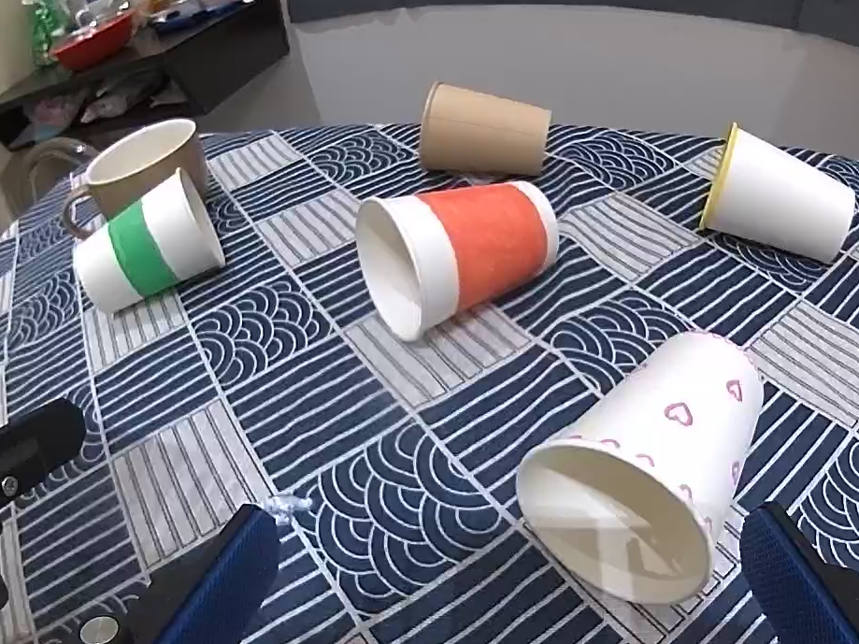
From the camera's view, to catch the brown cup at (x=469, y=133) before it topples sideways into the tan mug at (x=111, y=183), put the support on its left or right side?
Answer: left
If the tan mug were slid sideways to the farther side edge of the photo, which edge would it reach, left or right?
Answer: right
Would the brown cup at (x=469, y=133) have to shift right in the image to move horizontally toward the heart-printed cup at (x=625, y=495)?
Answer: yes
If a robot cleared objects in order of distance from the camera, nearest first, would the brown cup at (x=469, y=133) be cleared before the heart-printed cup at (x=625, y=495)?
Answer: no
